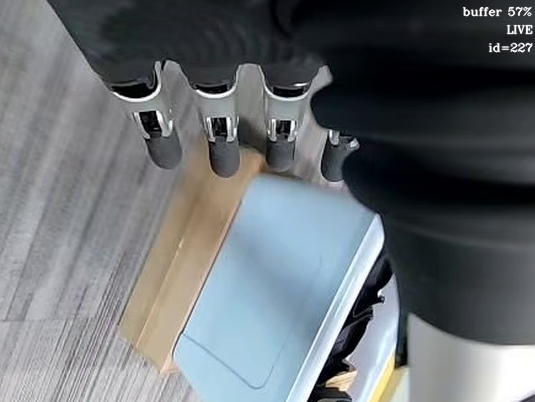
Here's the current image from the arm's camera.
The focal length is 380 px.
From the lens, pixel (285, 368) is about 506 millimetres away.
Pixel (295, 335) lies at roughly 510 millimetres from the camera.
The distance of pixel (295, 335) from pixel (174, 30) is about 485 millimetres.
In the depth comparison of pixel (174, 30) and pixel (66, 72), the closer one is pixel (174, 30).
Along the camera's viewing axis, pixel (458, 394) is 68 millimetres out.
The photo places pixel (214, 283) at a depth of 620 millimetres.
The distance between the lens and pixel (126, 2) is 76 millimetres.
